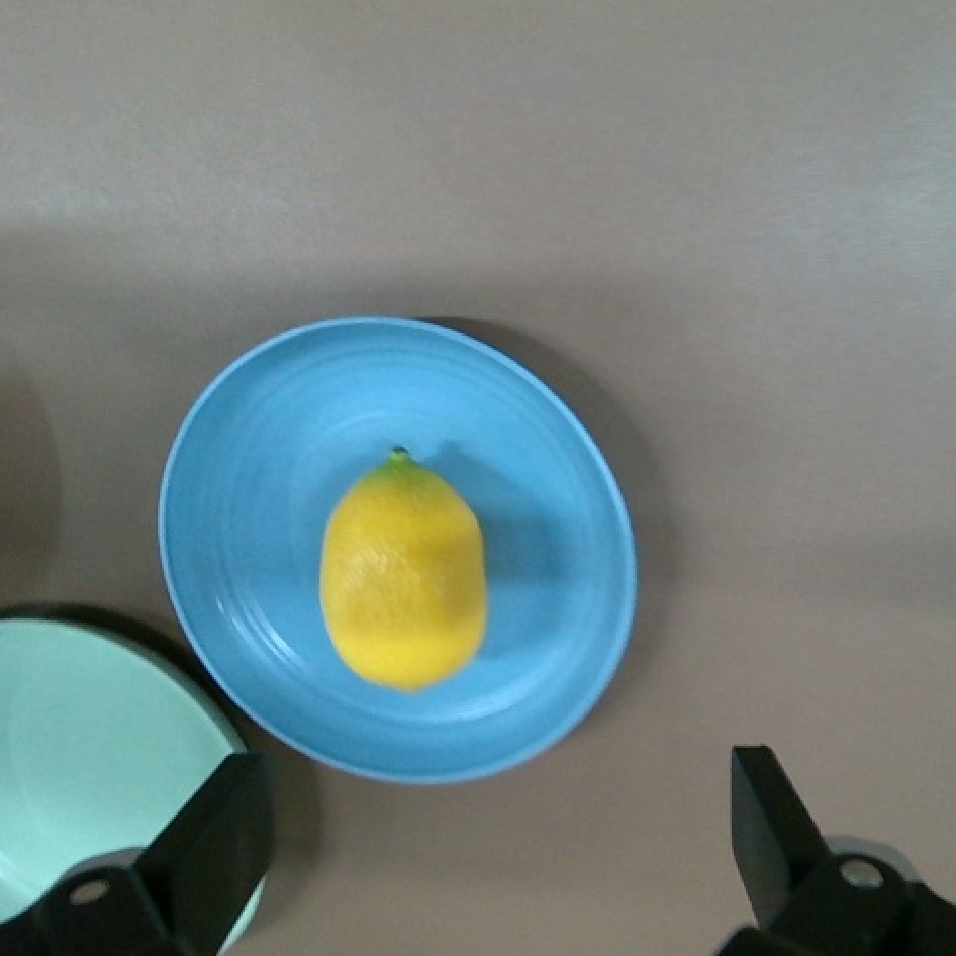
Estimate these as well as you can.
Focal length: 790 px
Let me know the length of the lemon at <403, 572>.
3.5in
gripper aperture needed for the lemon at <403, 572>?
2.3in
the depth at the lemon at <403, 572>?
10.7in
